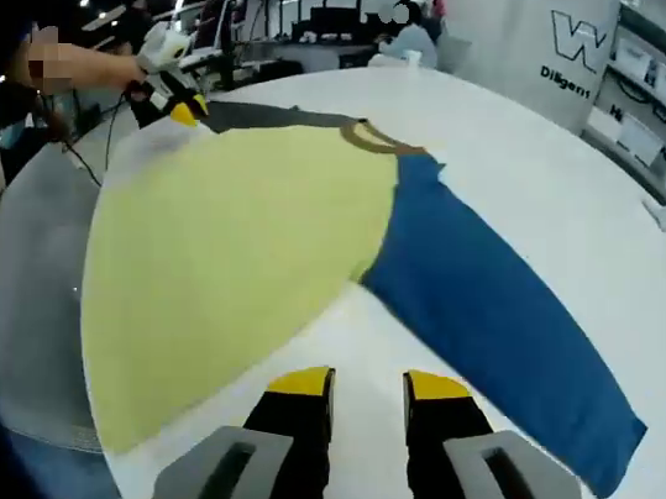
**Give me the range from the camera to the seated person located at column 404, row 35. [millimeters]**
Approximately 1525 millimeters.

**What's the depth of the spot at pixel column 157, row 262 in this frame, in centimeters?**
Approximately 21 centimeters.

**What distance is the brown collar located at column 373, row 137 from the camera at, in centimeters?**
Approximately 34 centimeters.

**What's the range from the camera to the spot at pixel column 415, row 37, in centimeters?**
Approximately 150 centimeters.

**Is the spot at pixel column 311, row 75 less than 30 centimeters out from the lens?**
Nope.

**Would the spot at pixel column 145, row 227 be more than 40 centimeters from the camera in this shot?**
Nope.

